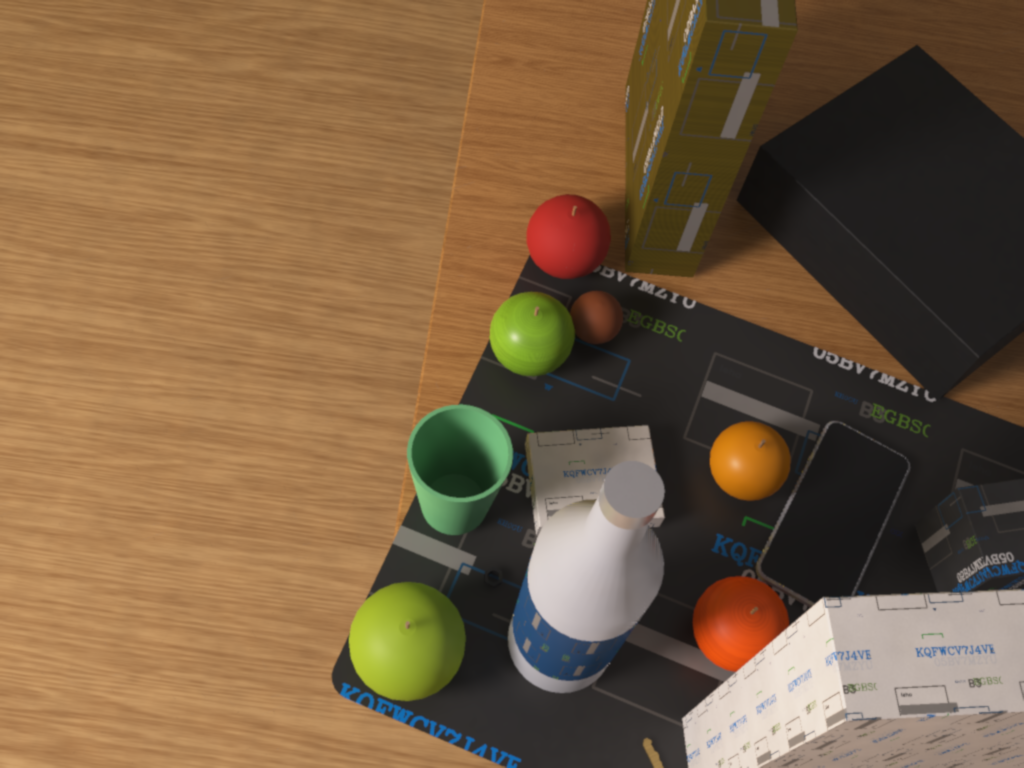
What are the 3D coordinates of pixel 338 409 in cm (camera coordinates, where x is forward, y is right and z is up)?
(177.6, -26.7, -3.9)

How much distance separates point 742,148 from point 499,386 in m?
0.262

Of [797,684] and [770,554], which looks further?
[770,554]

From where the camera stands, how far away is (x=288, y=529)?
1685 millimetres

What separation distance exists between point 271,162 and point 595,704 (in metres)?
1.383

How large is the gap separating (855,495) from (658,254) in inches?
9.79

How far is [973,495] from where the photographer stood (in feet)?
2.707

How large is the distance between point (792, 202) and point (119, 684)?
1127 mm

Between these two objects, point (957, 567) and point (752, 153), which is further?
point (752, 153)

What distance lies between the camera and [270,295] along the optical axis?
1855 mm

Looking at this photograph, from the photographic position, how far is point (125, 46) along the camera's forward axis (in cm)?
205.4

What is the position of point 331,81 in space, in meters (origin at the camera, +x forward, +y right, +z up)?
(2.057, -0.321, 0.538)

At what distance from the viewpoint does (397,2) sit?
2.152 m

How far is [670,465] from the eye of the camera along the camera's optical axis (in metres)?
0.903

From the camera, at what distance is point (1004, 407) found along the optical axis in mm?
953

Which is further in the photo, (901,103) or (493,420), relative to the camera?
(901,103)

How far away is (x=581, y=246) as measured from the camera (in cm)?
92.1
